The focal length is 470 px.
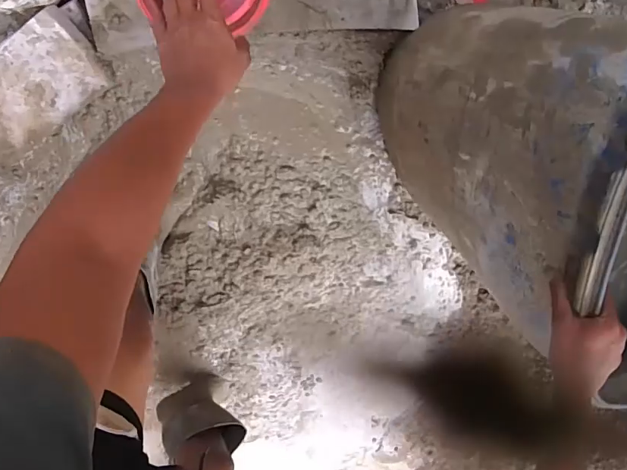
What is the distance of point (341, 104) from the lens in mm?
990

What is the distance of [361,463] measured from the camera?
65.26 inches

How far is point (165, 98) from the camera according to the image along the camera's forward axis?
0.375 m

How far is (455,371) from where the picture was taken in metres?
1.488

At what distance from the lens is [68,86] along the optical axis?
752 mm

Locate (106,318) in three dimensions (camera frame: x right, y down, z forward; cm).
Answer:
(-10.8, 4.3, 22.5)

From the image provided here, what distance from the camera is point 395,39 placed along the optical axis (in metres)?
0.861

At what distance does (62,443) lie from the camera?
14.4 cm

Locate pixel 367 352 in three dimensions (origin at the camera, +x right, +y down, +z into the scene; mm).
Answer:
(173, 343, 1386)

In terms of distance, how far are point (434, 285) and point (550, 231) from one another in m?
0.872

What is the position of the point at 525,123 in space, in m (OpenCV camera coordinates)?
(0.244, -0.128, 0.475)

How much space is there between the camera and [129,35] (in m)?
0.754

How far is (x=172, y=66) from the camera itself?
1.399 ft
